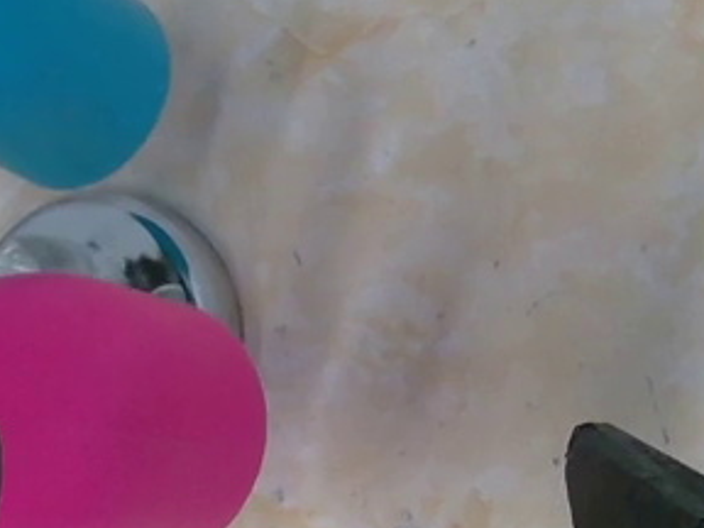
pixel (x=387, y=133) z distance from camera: 39.2 cm
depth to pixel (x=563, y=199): 35.9 cm
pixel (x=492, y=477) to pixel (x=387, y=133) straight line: 14.3 cm
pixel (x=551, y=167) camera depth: 36.4 cm
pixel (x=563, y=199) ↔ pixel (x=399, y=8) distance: 10.9 cm
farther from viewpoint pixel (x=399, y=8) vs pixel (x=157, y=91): Pixel (x=399, y=8)
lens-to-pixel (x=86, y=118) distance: 31.7 cm
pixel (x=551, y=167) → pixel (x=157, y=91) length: 14.7 cm
